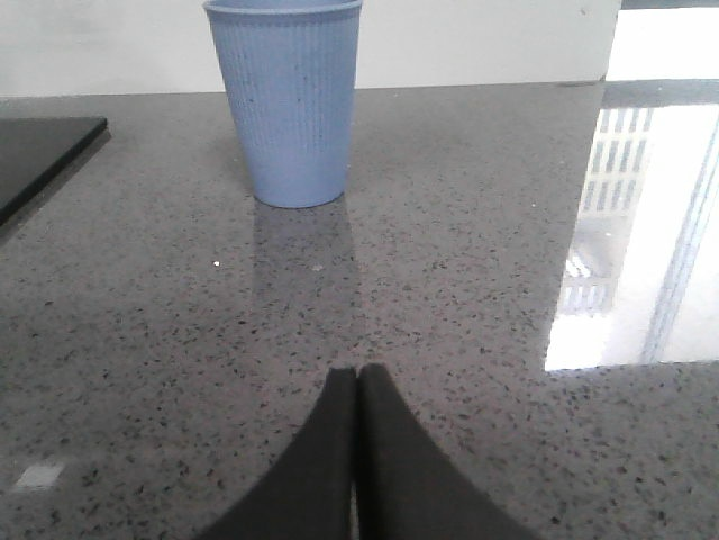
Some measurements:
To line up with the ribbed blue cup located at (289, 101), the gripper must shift left.
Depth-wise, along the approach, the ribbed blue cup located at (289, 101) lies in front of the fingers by 0.18 m.
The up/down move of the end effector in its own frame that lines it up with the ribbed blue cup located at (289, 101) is 0.05 m up.
